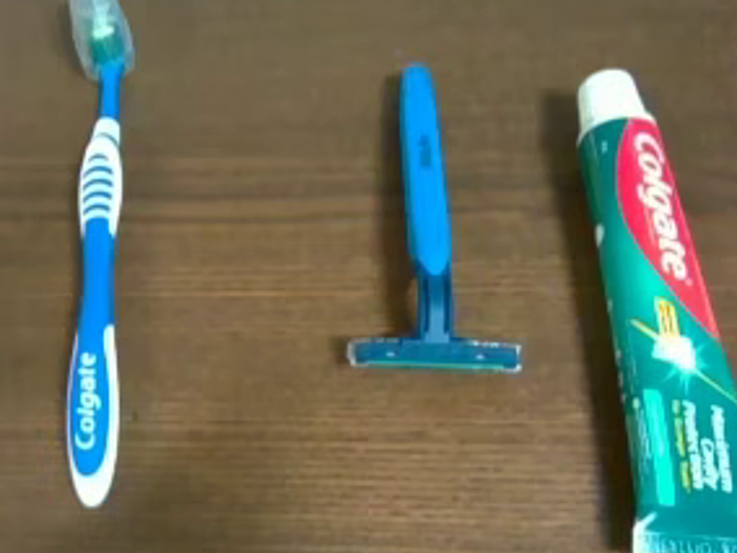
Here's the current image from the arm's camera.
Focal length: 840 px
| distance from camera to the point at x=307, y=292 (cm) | 24.3 |
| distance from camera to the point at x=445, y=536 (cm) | 20.5 |
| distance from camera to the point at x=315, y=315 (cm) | 23.8 |
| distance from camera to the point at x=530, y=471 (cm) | 21.7 |
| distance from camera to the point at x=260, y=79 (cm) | 29.6 |
